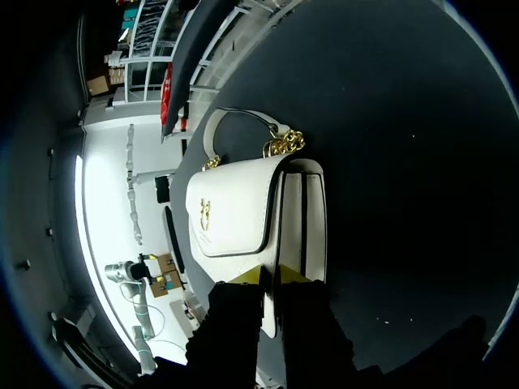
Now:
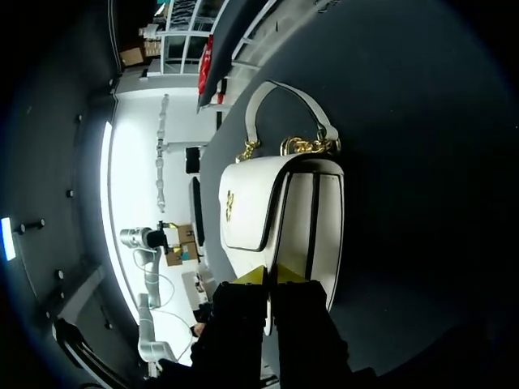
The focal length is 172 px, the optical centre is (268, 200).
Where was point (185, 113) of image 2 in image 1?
[150, 143]
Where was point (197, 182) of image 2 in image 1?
[169, 211]
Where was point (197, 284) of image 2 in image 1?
[186, 311]
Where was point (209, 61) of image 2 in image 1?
[169, 90]
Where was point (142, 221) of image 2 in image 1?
[122, 256]
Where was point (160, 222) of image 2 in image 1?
[140, 255]
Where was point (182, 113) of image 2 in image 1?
[148, 142]
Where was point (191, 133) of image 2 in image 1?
[158, 162]
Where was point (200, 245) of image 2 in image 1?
[182, 272]
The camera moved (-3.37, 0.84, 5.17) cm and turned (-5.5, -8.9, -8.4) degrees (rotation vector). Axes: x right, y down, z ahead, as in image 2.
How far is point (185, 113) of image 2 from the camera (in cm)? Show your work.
Same point in image 1: (150, 143)
Lens distortion: too large to triangulate
Depth by eye ≈ 289.5 cm
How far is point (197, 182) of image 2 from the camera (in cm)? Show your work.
Same point in image 1: (169, 211)
Lens distortion: too large to triangulate
Depth by eye ≈ 157.2 cm
